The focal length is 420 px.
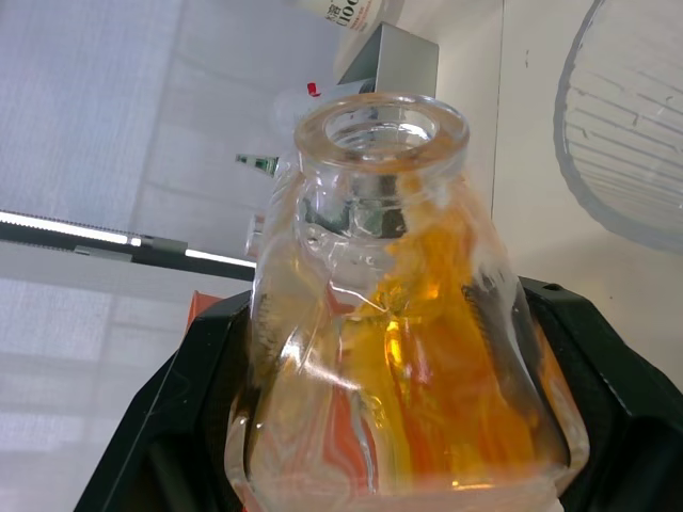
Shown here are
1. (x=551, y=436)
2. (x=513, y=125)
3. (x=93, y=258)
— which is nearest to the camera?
(x=551, y=436)

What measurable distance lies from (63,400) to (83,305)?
0.403ft

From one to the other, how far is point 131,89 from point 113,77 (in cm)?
2.9

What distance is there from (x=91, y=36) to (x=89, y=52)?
0.94 inches

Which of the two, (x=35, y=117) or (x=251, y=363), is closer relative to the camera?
(x=251, y=363)

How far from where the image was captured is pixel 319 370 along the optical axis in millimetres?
70

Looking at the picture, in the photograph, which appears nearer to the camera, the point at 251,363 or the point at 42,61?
the point at 251,363

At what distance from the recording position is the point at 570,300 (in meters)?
0.08

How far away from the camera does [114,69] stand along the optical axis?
655 millimetres

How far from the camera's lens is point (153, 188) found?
0.67 metres

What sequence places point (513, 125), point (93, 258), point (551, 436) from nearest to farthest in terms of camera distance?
1. point (551, 436)
2. point (513, 125)
3. point (93, 258)

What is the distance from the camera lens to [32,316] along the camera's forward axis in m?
0.54

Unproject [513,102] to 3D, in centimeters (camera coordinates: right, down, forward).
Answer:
(10.2, -9.1, 24.9)

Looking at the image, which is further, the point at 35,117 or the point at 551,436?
the point at 35,117

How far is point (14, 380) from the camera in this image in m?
0.52

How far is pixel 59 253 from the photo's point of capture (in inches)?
22.05

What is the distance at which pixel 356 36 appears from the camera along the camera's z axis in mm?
570

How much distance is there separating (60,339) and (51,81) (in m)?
0.38

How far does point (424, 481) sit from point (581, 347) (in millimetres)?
33

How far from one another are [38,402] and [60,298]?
133mm

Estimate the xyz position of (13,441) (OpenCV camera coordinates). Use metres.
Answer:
(-0.407, 0.230, 0.513)

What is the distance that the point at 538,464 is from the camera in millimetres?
64

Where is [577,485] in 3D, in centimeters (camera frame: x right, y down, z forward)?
(3.7, 3.7, 6.6)
